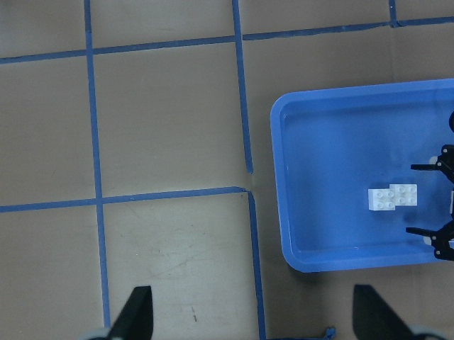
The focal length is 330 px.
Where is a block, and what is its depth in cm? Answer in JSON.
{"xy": [380, 198], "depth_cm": 49.1}
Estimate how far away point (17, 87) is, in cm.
53.4
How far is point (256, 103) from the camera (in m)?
0.522
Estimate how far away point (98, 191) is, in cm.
52.5
